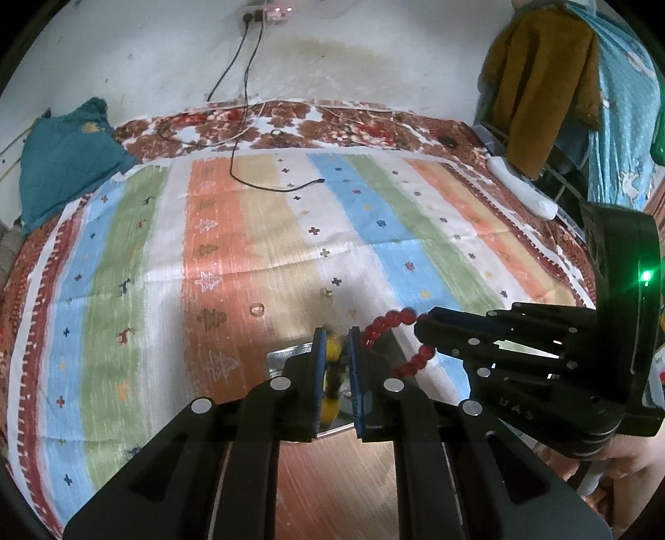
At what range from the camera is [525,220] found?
28.56 inches

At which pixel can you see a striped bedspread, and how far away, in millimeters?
(249, 232), 421 millimeters

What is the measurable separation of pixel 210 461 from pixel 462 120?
61.24 inches

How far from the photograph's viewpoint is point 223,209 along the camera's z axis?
446mm

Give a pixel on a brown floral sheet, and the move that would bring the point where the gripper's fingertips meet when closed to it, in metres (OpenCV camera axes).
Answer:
(332, 121), offset (-0.015, -0.596, 0.687)

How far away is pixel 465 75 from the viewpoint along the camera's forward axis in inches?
34.45

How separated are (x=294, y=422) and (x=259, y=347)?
9.83 inches

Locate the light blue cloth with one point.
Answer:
(624, 104)

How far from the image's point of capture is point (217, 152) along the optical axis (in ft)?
1.928

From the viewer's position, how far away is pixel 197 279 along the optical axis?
335 mm

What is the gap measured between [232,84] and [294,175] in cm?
56.4

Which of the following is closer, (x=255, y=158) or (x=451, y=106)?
(x=255, y=158)

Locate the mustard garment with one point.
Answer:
(536, 83)

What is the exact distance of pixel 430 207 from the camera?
60.4 cm

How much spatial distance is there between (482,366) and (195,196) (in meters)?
0.545

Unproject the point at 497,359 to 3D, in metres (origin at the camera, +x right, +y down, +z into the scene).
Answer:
(0.084, 0.044, 0.109)

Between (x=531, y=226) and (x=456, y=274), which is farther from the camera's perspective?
(x=531, y=226)

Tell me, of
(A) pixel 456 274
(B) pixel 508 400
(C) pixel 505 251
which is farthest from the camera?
(C) pixel 505 251

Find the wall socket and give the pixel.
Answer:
(266, 15)

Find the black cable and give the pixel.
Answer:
(231,166)

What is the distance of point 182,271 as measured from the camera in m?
0.335

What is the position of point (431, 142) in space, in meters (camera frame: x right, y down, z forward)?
(0.401, -0.556, 0.926)

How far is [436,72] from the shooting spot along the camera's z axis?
85.4cm
